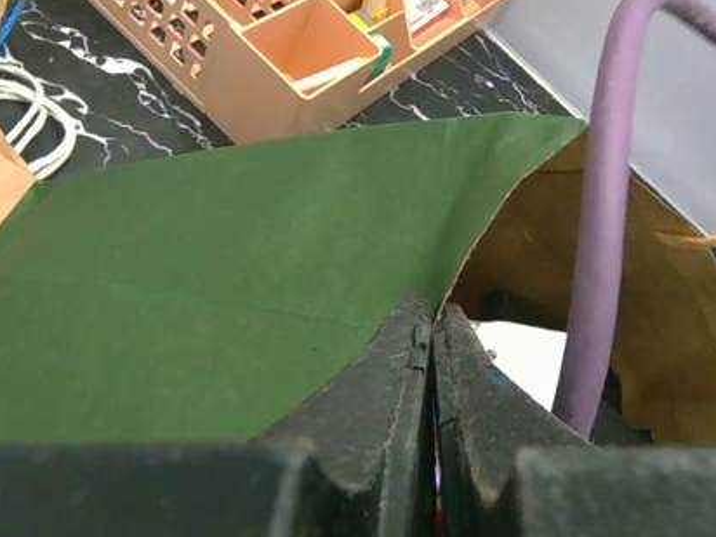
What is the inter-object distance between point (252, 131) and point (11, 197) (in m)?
0.17

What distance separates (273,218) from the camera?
198 mm

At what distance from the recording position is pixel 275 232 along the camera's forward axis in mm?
195

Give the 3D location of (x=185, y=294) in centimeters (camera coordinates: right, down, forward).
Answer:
(-4.5, 0.7, 20.6)

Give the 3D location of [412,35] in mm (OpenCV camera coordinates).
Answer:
(47, -196, 623)

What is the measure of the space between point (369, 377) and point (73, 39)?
0.51 m

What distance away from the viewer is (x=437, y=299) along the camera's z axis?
0.14 m

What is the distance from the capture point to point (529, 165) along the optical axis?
6.06 inches

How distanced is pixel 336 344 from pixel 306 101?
34.1 centimetres

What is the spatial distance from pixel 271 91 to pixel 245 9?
0.14 meters

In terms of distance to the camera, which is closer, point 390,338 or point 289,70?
point 390,338

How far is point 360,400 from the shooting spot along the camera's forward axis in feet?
0.31

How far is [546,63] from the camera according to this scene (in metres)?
0.73

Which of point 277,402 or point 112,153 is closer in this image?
point 277,402

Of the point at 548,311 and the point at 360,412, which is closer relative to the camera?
the point at 360,412

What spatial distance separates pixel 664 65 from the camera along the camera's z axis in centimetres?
66.6

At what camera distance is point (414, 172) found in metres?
0.17

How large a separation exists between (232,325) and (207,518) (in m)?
0.16

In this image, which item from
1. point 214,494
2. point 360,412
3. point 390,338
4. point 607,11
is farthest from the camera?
point 607,11

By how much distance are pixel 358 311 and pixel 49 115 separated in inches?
16.05

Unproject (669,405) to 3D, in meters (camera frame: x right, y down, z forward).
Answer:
(0.116, 0.051, 0.272)

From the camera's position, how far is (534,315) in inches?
9.96

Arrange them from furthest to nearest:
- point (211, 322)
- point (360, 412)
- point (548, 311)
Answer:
1. point (548, 311)
2. point (211, 322)
3. point (360, 412)
